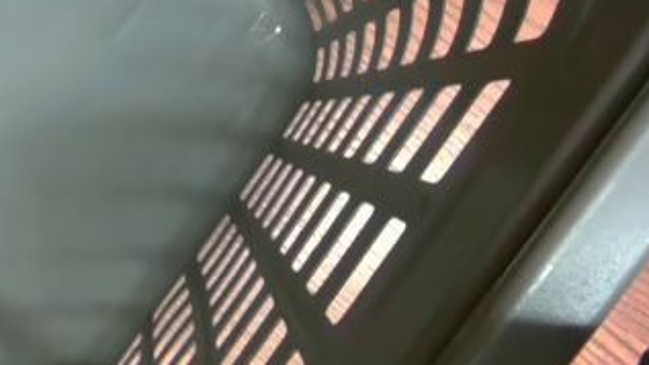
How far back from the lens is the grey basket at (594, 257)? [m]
0.106 m
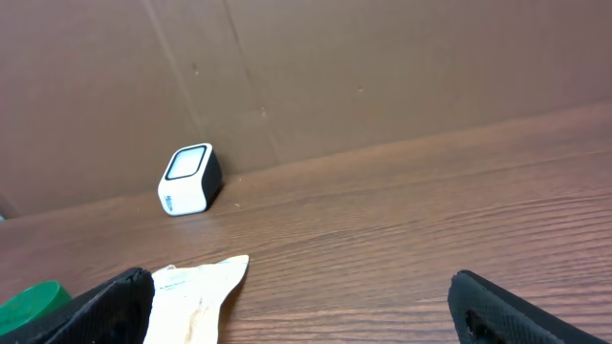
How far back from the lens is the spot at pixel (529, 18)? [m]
0.489 m
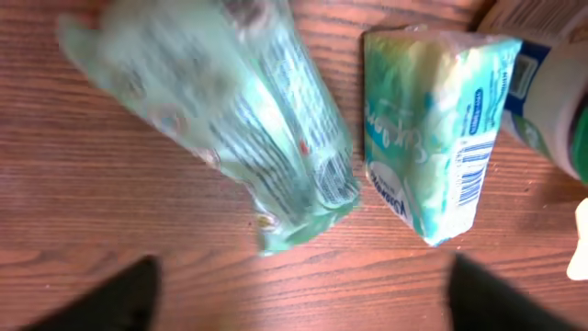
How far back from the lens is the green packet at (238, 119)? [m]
0.110 m
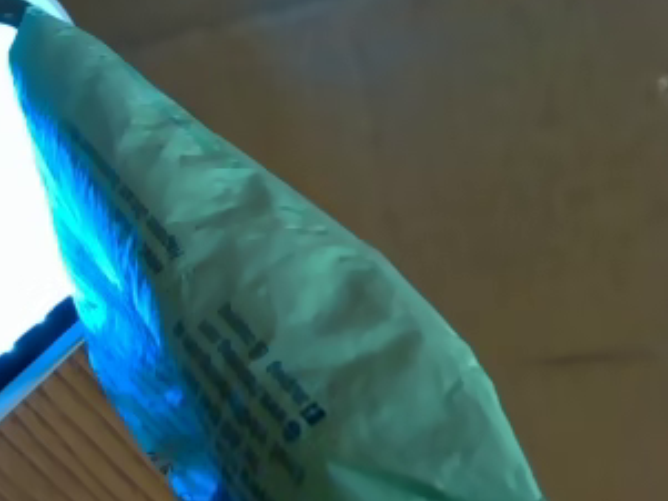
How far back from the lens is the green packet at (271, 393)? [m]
0.073 m
